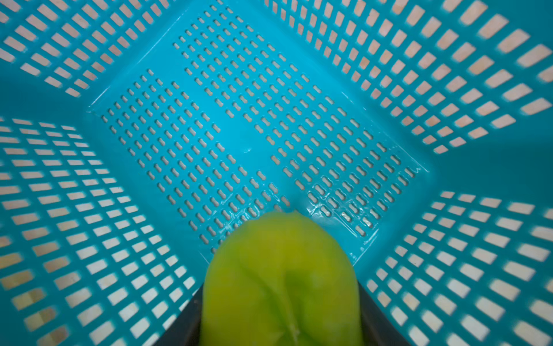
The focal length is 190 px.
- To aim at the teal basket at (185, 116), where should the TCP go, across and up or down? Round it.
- 3 inches to the left and 2 inches up, roughly.
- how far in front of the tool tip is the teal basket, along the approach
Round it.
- Looks like 5 inches.
